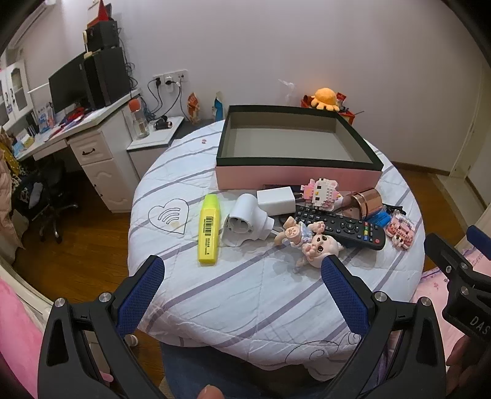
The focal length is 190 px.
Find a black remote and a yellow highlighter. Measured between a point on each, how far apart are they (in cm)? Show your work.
Black remote: pixel (350, 232), depth ≈ 20.4 cm
Yellow highlighter: pixel (210, 209), depth ≈ 25.3 cm
Gap across the image ≈ 17.8 cm
Depth gap = 25.3 − 20.4 = 4.9 cm
Distance = √(gap across the image² + depth gap²) = √(17.8² + 4.9²) = 18.5 cm
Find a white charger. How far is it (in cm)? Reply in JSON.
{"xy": [275, 201], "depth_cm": 24.1}
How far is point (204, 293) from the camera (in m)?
0.187
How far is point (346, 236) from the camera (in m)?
0.201
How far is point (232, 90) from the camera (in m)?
1.098
